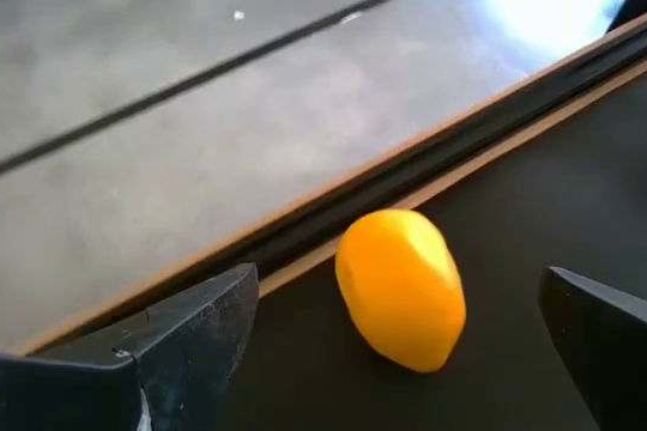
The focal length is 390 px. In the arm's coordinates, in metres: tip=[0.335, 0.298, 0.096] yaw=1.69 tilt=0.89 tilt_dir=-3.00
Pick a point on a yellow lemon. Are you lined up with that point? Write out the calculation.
Yellow lemon: pixel (397, 275)
Going straight down, the gripper lands at: (383, 343)
Error right in the image ≈ 0.007 m
Error up in the image ≈ 0.025 m
Image right, in the arm's axes = (cos(yaw), sin(yaw)) = (cos(1.69), sin(1.69)) = (-0.119, 0.993)
Image up, in the arm's axes = (-sin(yaw), cos(yaw)) = (-0.993, -0.119)
Move = error right × image right + error up × image up = 0.007 × (-0.119, 0.993) + 0.025 × (-0.993, -0.119) = (-0.026, 0.004) m
New position = tip + move = (0.335, 0.298) + (-0.026, 0.004) = (0.309, 0.302) m
Length of the move = √((-0.026)² + 0.004²) = 0.026 m
Lined up (within 0.02 m)? 0.026 ≥ 0.02, so no
